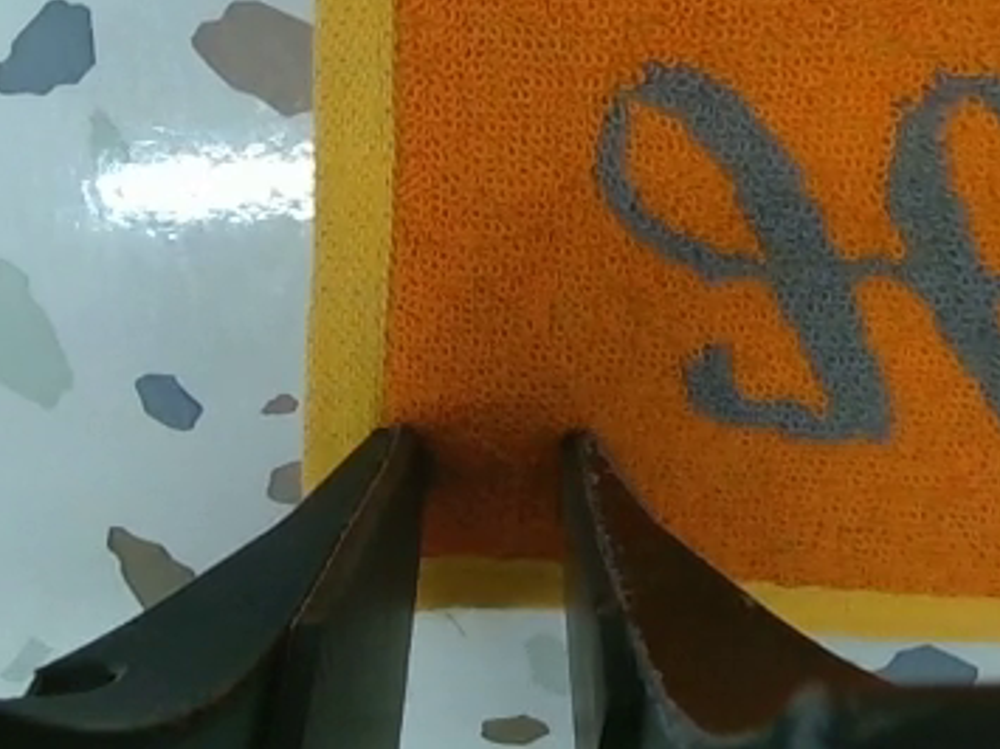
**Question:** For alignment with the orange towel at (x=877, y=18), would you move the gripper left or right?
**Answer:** right

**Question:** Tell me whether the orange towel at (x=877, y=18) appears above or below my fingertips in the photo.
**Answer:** above

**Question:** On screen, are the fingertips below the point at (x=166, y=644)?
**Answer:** no

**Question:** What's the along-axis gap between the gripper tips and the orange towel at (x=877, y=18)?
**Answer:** 0.9 inches

